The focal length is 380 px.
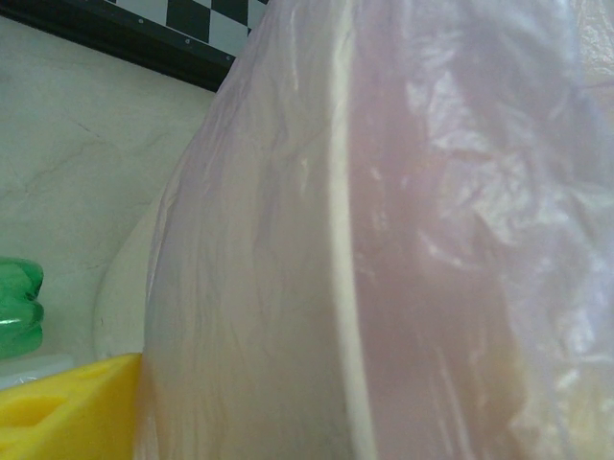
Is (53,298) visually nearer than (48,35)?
Yes

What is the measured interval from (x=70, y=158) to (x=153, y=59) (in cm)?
12.0

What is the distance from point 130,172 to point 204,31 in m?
0.150

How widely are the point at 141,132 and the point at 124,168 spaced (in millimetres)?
38

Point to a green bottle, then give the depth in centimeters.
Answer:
(18, 320), 21.6 centimeters

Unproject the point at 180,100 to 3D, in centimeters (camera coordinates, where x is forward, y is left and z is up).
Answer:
(36.2, 11.6, 12.7)

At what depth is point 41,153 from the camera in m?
0.282

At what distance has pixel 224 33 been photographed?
0.360m

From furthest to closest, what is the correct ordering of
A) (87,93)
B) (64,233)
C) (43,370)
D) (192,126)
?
(192,126) → (87,93) → (64,233) → (43,370)

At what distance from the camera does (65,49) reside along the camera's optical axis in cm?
30.9

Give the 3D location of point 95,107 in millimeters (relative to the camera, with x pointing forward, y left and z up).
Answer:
(313, 173, 104)

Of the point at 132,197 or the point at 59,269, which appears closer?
the point at 59,269

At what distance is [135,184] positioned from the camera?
0.319 meters

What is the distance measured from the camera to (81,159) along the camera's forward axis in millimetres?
298

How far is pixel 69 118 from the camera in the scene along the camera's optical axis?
0.299 m

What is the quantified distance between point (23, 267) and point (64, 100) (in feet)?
0.493

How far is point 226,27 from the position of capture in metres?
0.363

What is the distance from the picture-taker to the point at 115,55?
0.329 metres
